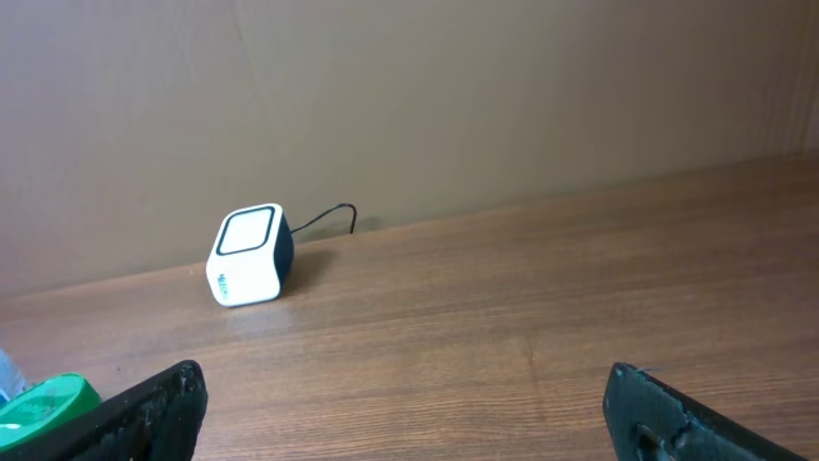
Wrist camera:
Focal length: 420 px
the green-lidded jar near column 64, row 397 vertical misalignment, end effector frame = 16.0 cm down
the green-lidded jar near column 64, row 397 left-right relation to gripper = Left
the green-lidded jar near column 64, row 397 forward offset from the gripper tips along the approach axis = 14.3 cm
